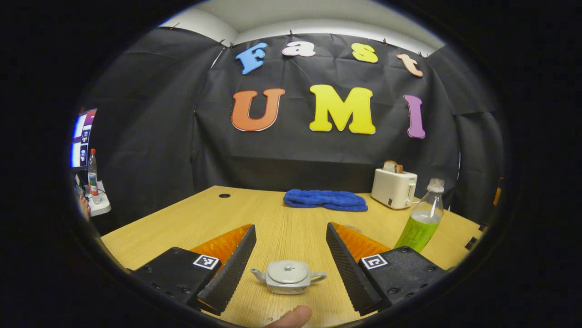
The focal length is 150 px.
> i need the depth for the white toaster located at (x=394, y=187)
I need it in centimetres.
44.0 cm
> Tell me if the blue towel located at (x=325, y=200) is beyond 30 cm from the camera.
Yes
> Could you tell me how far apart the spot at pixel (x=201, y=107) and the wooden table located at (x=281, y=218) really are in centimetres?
86.8 cm
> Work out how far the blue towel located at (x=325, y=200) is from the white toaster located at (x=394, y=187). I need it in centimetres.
27.7 cm
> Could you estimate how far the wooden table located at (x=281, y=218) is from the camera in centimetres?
41.5 cm
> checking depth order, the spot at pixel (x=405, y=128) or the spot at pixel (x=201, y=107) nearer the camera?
The spot at pixel (x=405, y=128)
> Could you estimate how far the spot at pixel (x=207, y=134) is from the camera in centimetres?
73.8 cm
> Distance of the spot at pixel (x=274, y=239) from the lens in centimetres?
30.1 cm
